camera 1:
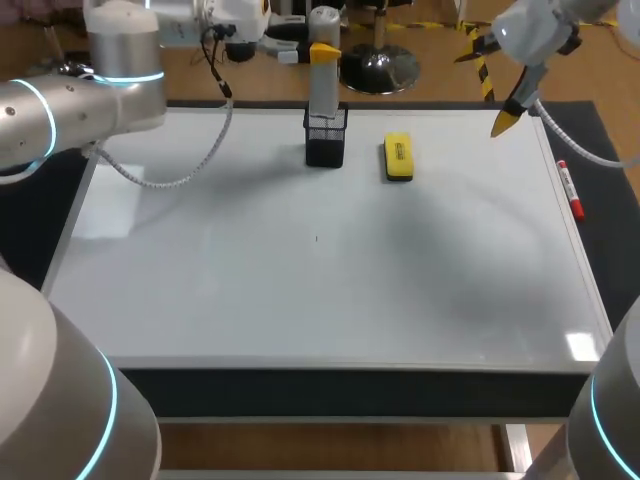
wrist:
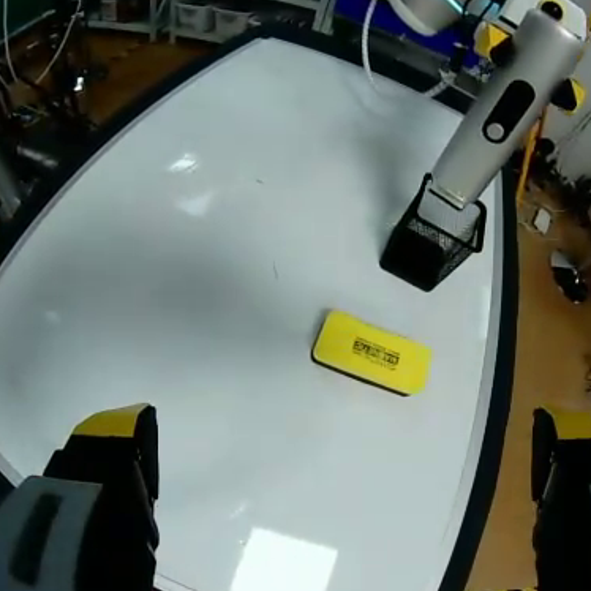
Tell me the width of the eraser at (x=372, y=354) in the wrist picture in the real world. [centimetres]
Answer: 5.3
